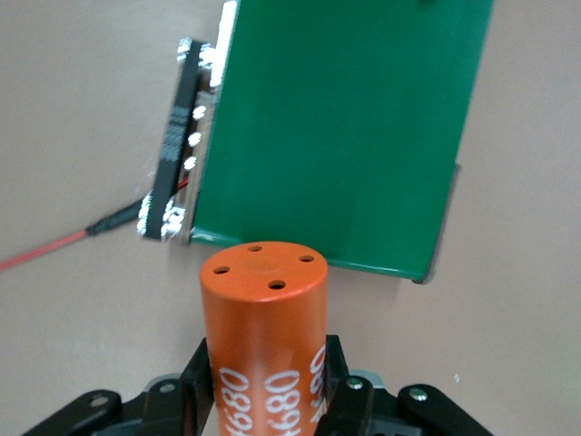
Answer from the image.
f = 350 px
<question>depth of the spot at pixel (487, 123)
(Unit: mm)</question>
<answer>298</answer>
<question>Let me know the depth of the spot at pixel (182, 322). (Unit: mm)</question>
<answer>268</answer>
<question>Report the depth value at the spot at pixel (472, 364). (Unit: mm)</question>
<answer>323</answer>
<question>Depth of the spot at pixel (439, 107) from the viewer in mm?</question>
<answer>213</answer>
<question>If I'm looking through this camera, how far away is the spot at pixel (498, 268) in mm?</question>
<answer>317</answer>
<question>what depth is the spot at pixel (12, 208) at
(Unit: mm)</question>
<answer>237</answer>
